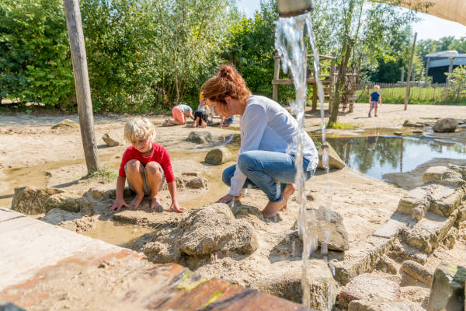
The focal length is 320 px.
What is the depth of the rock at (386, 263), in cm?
244.7
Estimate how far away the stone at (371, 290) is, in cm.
184.8
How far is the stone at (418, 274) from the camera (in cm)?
228.7
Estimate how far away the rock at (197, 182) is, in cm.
418.0
